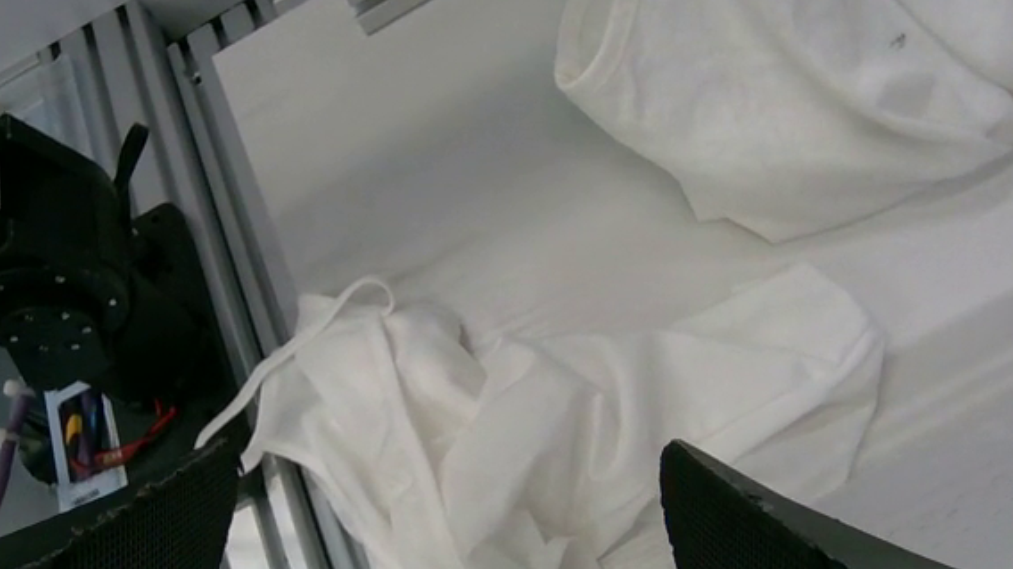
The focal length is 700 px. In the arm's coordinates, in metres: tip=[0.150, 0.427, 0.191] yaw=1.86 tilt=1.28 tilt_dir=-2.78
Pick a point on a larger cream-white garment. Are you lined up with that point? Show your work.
Larger cream-white garment: at (749, 56)
Where the gripper would land if it went straight down: (540, 550)
Offset right in the picture: about 0.103 m
Offset up in the picture: about 0.187 m
Picture right, in the arm's axes = (cos(yaw), sin(yaw)) = (cos(1.86), sin(1.86)) = (-0.285, 0.958)
Picture up, in the arm's axes = (-sin(yaw), cos(yaw)) = (-0.958, -0.285)
Move = offset right * picture right + offset up * picture up = 0.103 * (-0.285, 0.958) + 0.187 * (-0.958, -0.285) = (-0.209, 0.045) m
Goal = tip + move = (0.150, 0.427) + (-0.209, 0.045) = (-0.059, 0.472) m
Distance to move = sqrt((-0.209)^2 + 0.045^2) = 0.214 m
Lined up (within 0.02 m)? 0.214 >= 0.02, so no
